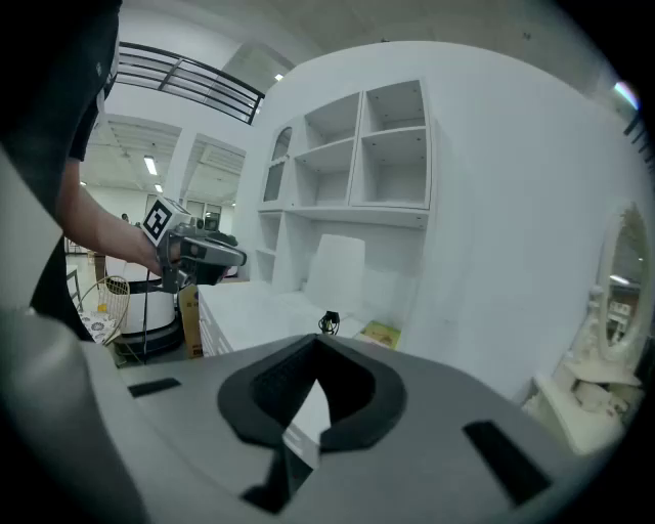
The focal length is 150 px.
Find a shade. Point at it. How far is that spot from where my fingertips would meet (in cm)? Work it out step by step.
Where the fingertips would meet: at (317, 333), depth ~ 10.7 cm
Shade: at (337, 269), depth ~ 34.8 cm
Ahead = object depth - fingertip depth = 34.8 - 10.7 = 24.1 cm
Right of the fingertips ~ 3.0 cm
Down from the fingertips ~ -3.2 cm
Total distance = sqrt(ahead**2 + right**2 + down**2) = sqrt(24.1**2 + 3.0**2 + (-3.2)**2) = 24.5 cm
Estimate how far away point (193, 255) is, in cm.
20.5
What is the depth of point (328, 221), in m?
0.97
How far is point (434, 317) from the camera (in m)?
0.47
